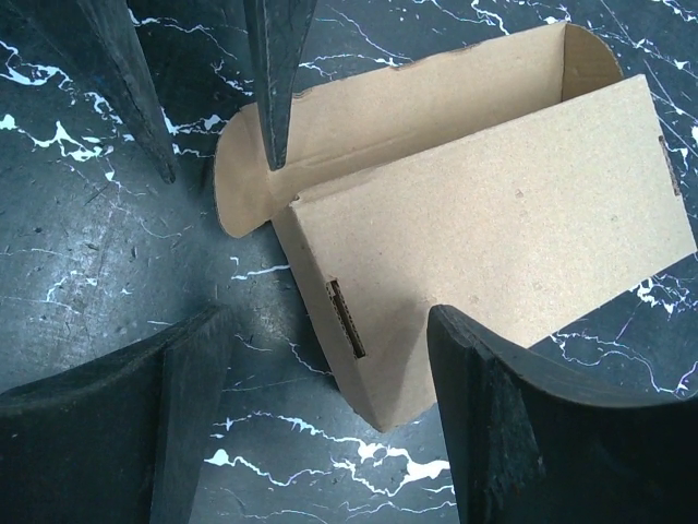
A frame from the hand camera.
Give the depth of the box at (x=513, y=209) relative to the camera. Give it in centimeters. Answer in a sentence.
From the viewpoint of this photo, the box at (x=513, y=209) is 17.3 cm away.
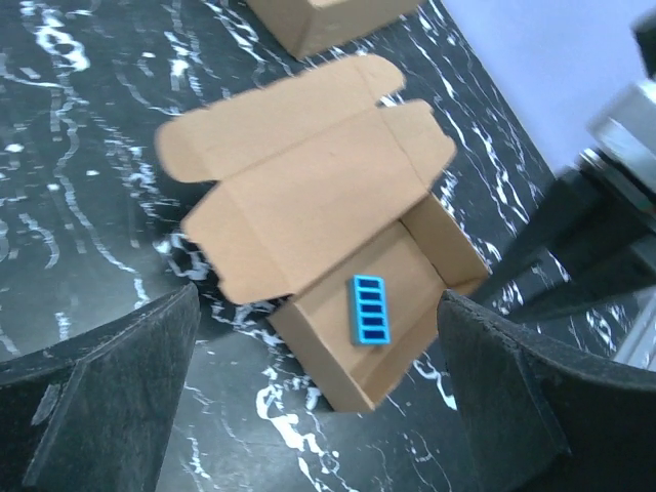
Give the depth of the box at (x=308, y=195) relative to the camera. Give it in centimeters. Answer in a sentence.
From the viewpoint of this photo, the box at (x=308, y=195) is 29.8 cm away.
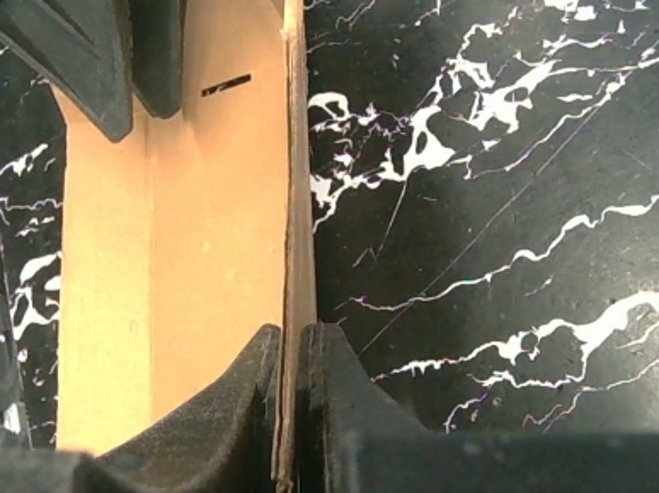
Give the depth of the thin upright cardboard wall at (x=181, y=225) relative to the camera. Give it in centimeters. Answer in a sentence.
From the viewpoint of this photo, the thin upright cardboard wall at (x=181, y=225) is 32.3 cm away.
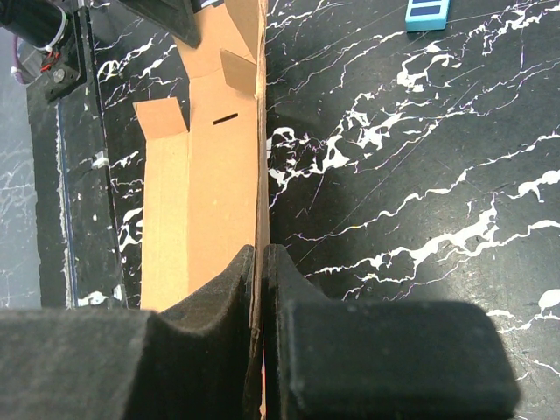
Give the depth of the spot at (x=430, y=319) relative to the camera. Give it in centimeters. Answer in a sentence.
From the viewpoint of this photo, the spot at (x=430, y=319) is 3.4 cm away.
